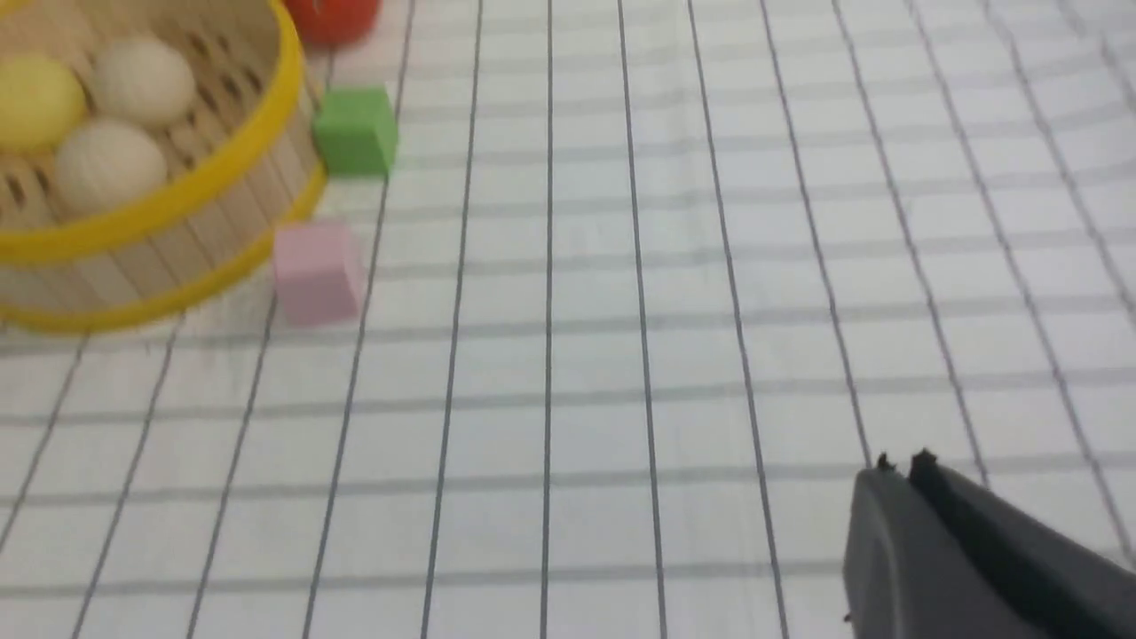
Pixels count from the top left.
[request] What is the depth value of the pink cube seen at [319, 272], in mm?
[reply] It's about 388 millimetres away.
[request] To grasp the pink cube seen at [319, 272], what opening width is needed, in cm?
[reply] I'd estimate 4.4 centimetres.
